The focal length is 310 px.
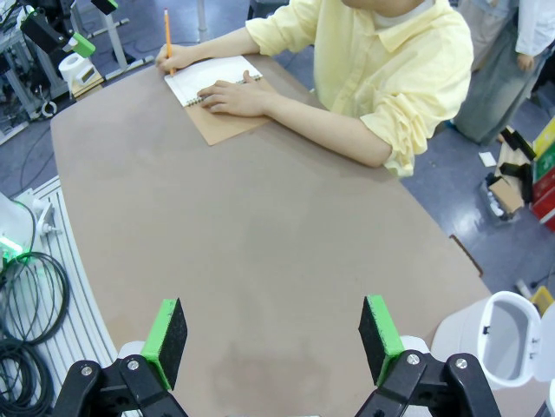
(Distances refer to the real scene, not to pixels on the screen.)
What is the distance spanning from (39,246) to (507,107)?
7.820 ft

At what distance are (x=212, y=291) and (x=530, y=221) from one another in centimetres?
217.7

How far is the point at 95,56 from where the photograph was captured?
225.6 cm

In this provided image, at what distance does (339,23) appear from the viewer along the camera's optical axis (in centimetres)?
62.2

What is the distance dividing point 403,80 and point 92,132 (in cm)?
67.2

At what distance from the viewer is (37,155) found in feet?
5.723

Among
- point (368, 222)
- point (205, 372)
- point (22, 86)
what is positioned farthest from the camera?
point (22, 86)

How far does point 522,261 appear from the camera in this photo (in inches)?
60.21

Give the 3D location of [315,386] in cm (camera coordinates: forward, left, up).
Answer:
(41.3, -5.4, -24.7)

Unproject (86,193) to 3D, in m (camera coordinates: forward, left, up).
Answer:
(0.544, 0.380, 0.046)

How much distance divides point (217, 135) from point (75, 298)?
0.473 meters

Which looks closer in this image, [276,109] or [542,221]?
[276,109]

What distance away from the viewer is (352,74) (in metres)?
0.646

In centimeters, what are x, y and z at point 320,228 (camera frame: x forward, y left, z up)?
(53.5, -7.2, -2.1)

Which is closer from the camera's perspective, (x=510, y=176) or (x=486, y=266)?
(x=486, y=266)

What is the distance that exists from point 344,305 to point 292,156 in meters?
0.297

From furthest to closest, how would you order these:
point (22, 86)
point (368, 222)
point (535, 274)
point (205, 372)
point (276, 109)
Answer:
point (22, 86) → point (535, 274) → point (276, 109) → point (368, 222) → point (205, 372)

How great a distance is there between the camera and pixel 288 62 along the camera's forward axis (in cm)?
211.7

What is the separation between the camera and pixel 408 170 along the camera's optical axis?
63.6 centimetres

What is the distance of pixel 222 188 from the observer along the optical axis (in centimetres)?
56.5

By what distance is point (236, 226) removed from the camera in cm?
52.9

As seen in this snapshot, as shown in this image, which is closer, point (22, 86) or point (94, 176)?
point (94, 176)

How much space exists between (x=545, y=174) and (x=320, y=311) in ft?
7.578
